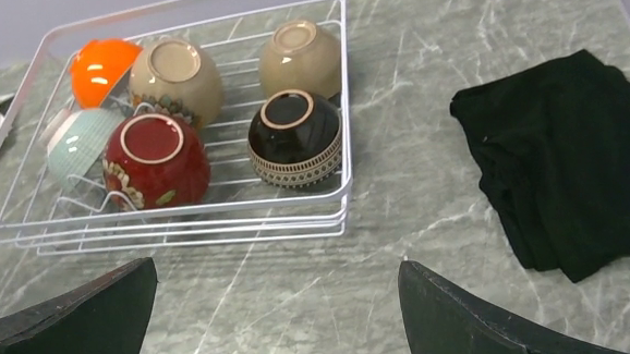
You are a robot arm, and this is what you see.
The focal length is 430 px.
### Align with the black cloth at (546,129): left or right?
right

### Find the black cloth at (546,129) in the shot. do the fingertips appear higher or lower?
lower

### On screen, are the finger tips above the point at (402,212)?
no

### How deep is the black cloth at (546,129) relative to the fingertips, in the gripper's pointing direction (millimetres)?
approx. 240 mm

